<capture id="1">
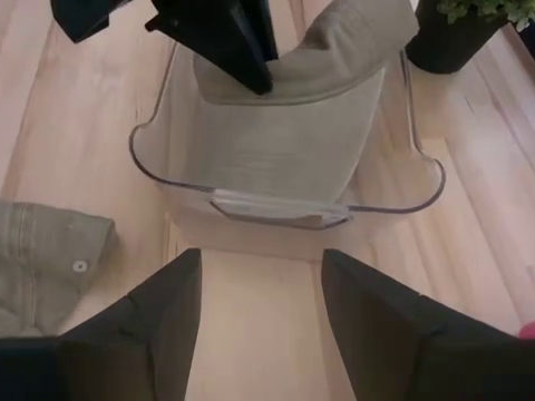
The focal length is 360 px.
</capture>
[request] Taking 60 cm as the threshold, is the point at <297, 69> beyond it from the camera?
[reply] Nope
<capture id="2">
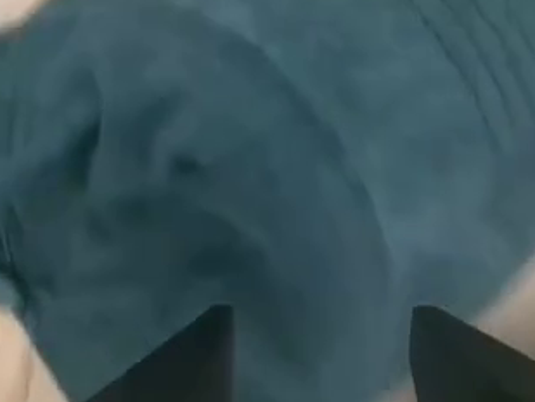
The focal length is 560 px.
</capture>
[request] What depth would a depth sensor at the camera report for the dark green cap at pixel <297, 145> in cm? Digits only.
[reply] 14.4
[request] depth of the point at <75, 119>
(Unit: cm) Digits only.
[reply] 15.6
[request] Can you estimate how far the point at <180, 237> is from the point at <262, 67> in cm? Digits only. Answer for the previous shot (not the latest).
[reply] 14.2
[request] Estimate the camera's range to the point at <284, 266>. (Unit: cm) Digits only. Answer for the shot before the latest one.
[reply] 27.7
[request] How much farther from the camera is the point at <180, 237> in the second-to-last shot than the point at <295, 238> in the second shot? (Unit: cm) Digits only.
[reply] 13.1
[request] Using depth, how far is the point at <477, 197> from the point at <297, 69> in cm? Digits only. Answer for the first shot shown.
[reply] 20.2
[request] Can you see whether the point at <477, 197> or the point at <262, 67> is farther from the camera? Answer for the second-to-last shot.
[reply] point at <477, 197>
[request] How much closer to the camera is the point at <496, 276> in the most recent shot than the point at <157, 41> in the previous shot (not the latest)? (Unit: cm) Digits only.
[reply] 22.8
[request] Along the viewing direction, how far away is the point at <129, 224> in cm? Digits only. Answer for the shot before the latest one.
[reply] 28.1
